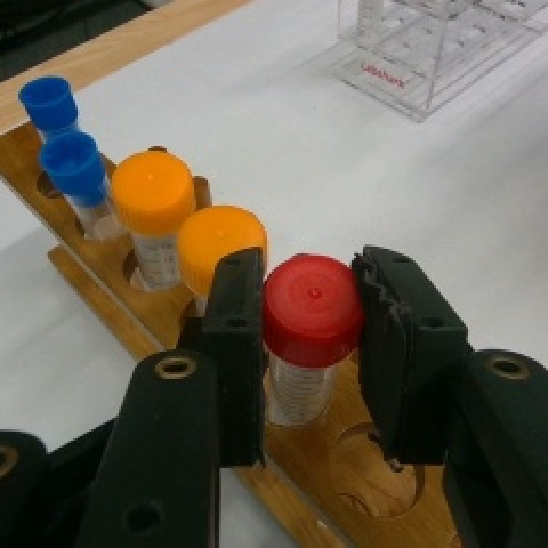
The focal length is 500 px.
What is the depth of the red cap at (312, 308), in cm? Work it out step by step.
Real size: about 1.9 cm
Opposite edges: (312, 256), (312, 366)
Apparent size = 366 - 256 = 110 px
Depth = focal length * real size / apparent size = 500 * 1.9 / 110 = 8.6 cm
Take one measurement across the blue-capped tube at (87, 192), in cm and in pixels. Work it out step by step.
Real size: about 3.7 cm
Opposite edges: (59, 136), (110, 238)
Apparent size = sqrt((110 - 59)^2 + (238 - 136)^2) = 114 px
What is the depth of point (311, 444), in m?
0.124
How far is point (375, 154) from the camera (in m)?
0.313
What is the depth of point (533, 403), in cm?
6.0
